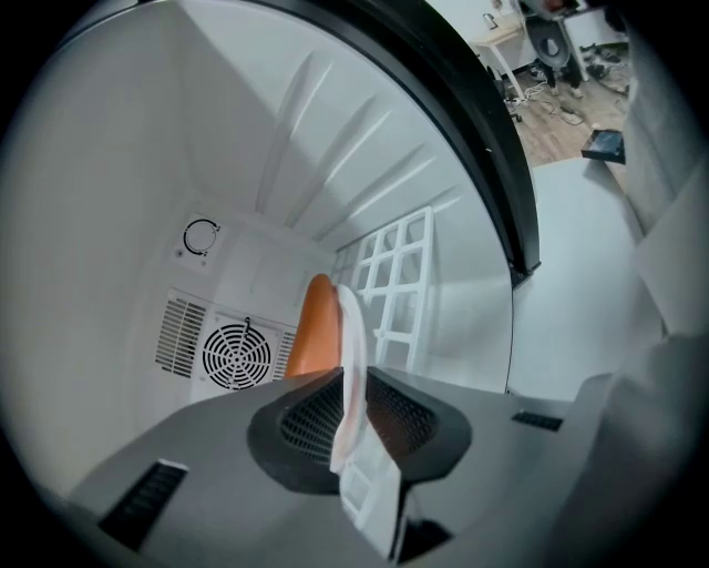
1. Any idea how far the spot at pixel <300, 134> is from the fridge near <222, 154>? Reply in plain English. If something is missing from the image, reply "can't see it".
About 8.1 cm apart.
2. Give me the range from the camera to the spot at pixel <383, 220>. Reply in plain English.
Roughly 15.8 cm.
